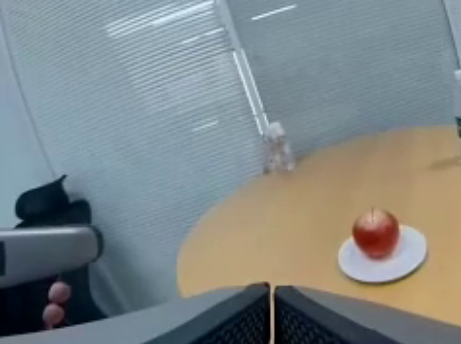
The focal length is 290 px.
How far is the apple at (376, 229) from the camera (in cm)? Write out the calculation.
True size: about 8.2 cm
Endpoints: (376, 208), (376, 259)
Apparent size = 259 - 208 = 51 px
Depth = focal length * true size / apparent size = 290 * 8.2 / 51 = 46.6 cm
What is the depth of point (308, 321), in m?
0.08
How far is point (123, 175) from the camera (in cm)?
127.6
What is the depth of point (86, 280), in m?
1.00
